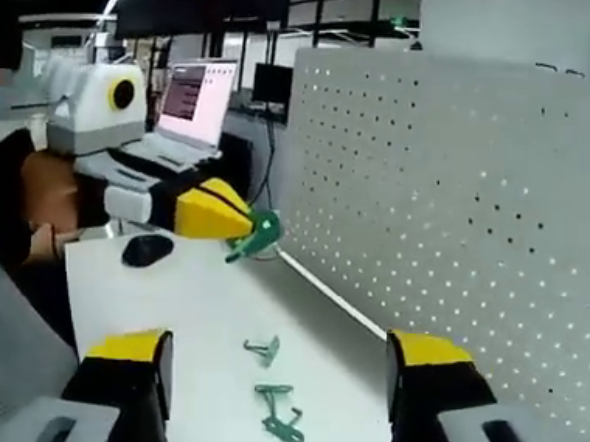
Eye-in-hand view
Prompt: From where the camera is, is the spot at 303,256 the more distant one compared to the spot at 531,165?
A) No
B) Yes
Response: B

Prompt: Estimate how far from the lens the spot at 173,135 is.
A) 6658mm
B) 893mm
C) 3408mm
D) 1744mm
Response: B

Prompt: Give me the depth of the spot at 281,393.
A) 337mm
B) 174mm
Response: A

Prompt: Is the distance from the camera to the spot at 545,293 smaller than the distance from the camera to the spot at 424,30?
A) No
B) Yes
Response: B

